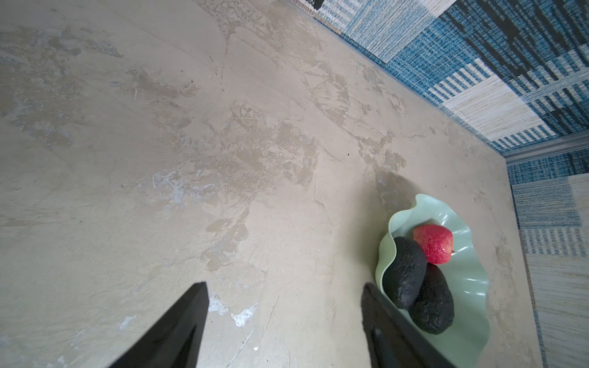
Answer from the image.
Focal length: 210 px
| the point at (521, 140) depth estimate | 24.5 in. |
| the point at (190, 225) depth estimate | 8.8 in. |
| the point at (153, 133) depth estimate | 9.0 in. |
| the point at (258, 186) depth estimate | 10.5 in. |
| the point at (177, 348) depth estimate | 2.7 in. |
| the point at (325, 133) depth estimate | 13.3 in. |
